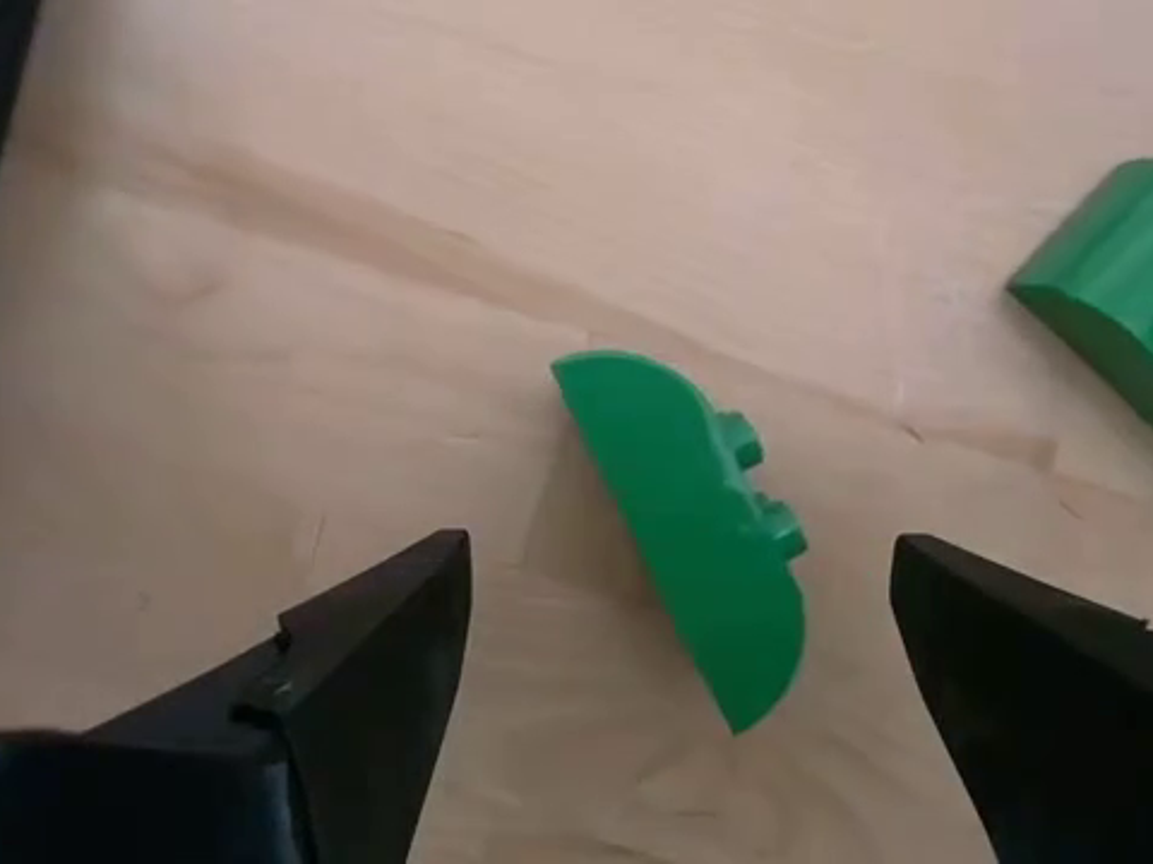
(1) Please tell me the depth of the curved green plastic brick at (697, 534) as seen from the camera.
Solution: 12.5 cm.
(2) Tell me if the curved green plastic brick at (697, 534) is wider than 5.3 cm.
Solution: No.
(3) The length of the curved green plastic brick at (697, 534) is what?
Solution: 6.0 cm.
